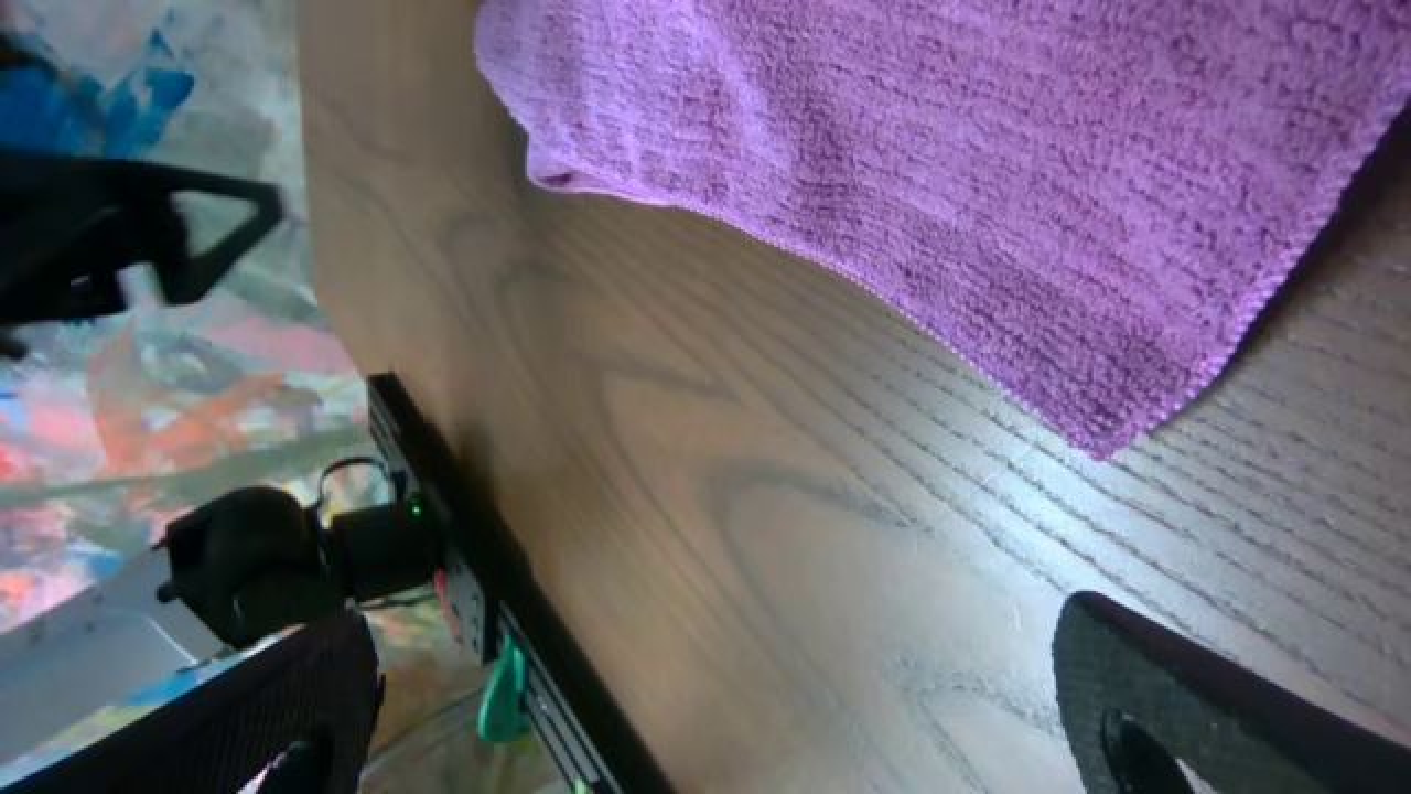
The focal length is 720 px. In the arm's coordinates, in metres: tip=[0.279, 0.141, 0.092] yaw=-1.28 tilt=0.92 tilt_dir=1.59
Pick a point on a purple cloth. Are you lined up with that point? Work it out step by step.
Purple cloth: pixel (1061, 166)
Going straight down, the gripper lands at: (1074, 489)
Gap right in the image ≈ -0.001 m
Gap up in the image ≈ 0.068 m
Image right, in the arm's axes = (cos(yaw), sin(yaw)) = (cos(-1.28), sin(-1.28)) = (0.287, -0.958)
Image up, in the arm's axes = (-sin(yaw), cos(yaw)) = (0.958, 0.287)
Move = gap right * image right + gap up * image up = -0.001 * (0.287, -0.958) + 0.068 * (0.958, 0.287) = (0.065, 0.020) m
New position = tip + move = (0.279, 0.141) + (0.065, 0.020) = (0.344, 0.161) m
Length of the move = sqrt(0.065^2 + 0.020^2) = 0.068 m
Lined up (within 0.02 m)? 0.068 >= 0.02, so no
